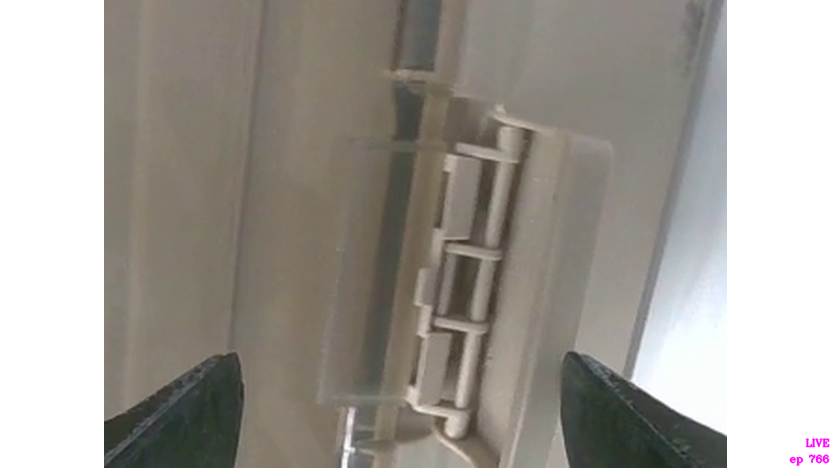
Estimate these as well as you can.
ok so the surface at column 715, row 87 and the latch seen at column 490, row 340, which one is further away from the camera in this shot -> the surface at column 715, row 87
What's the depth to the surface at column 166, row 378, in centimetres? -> 17.8 cm
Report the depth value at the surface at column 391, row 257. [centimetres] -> 17.7 cm
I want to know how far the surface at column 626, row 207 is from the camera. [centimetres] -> 22.3 cm
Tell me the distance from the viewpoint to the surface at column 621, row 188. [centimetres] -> 21.9 cm
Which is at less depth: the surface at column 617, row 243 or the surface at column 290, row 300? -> the surface at column 290, row 300
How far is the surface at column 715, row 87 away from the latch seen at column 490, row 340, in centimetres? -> 12.1 cm
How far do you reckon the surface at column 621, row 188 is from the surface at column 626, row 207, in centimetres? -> 0.7 cm
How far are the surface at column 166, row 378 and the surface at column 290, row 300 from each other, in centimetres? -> 3.6 cm
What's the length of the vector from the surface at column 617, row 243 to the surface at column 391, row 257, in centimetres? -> 8.4 cm
